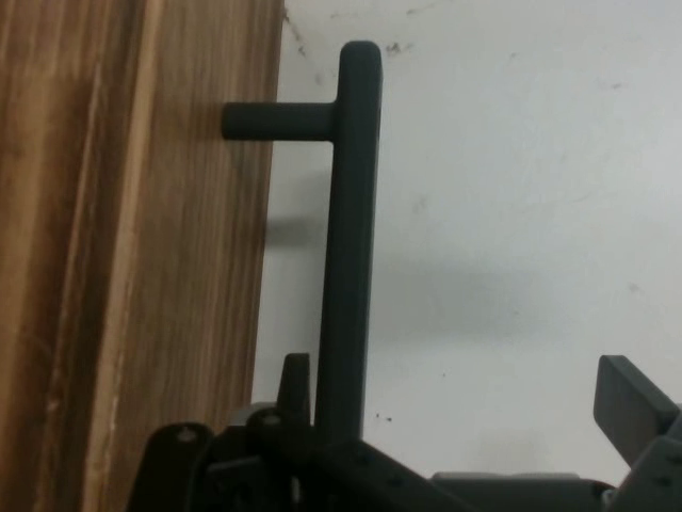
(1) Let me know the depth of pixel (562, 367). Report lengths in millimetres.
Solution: About 249mm from the camera.
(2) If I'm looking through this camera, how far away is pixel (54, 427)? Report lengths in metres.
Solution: 0.146m from the camera.
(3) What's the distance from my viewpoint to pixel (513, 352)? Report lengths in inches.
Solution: It's about 10.0in away.
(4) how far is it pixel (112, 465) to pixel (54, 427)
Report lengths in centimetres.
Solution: Close to 2.0cm.
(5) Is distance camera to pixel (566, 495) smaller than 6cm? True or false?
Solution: False.
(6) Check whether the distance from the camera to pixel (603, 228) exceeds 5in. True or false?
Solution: True.
